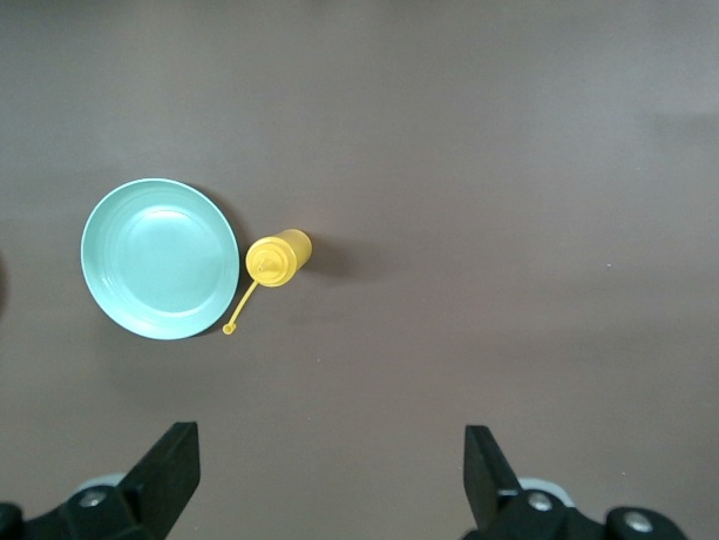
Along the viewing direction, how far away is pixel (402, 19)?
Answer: around 51.7 centimeters
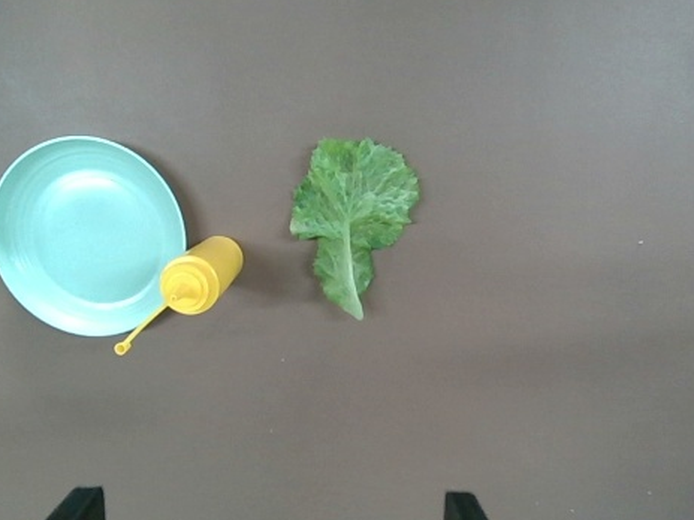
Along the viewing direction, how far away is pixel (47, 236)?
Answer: around 57.7 centimeters
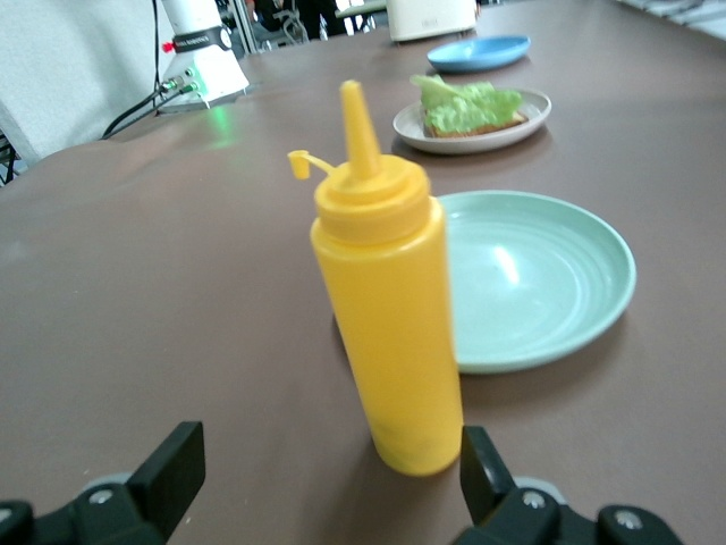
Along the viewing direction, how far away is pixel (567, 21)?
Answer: around 105.6 centimeters
